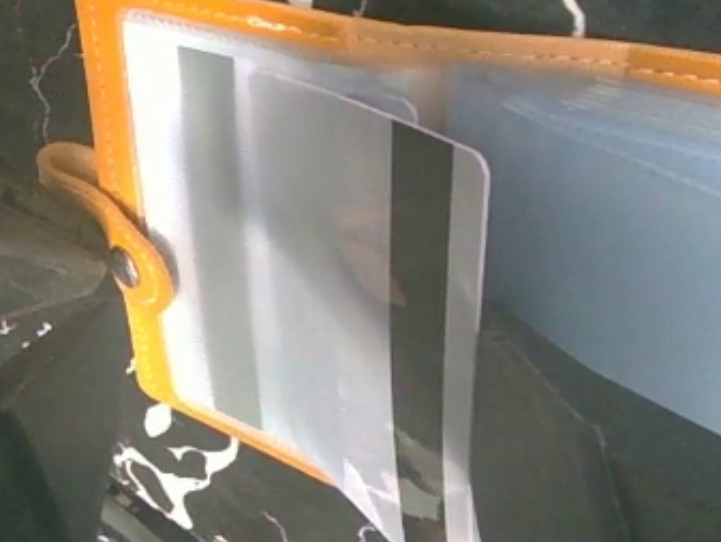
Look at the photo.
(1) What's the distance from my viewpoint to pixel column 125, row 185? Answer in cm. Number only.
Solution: 18.5
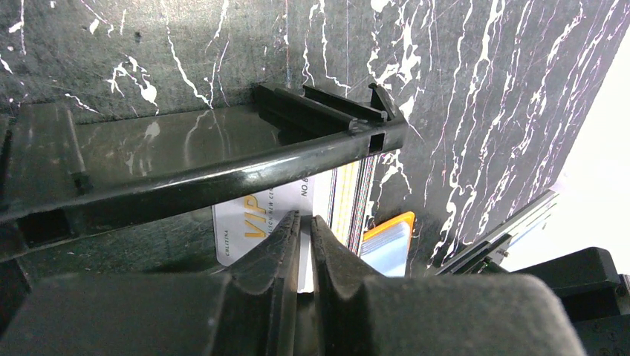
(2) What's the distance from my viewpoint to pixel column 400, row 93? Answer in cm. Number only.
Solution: 22.6
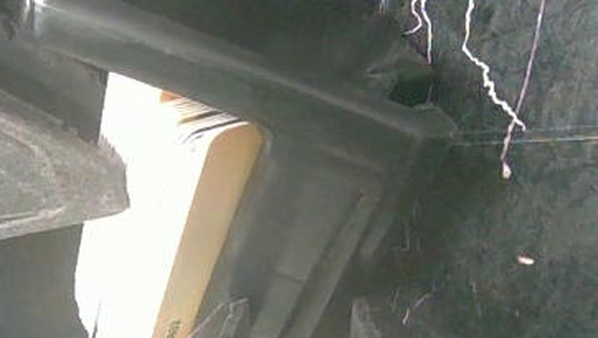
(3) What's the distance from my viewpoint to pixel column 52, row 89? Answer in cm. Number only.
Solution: 14.9
